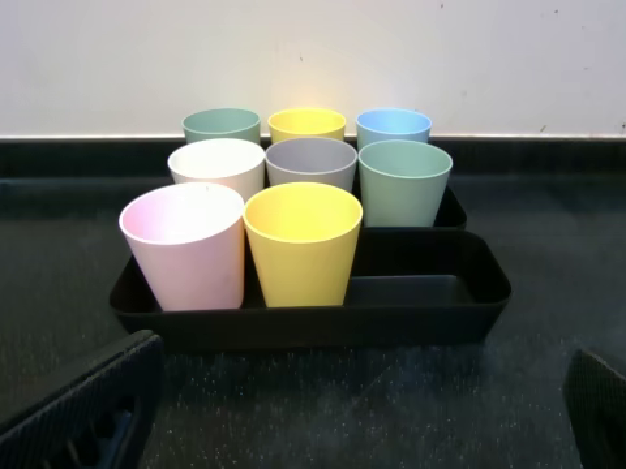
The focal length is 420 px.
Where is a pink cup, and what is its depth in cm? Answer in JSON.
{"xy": [185, 244], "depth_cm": 23.7}
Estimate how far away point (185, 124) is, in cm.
41.5
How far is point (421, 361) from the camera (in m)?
0.284
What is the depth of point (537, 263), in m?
0.380
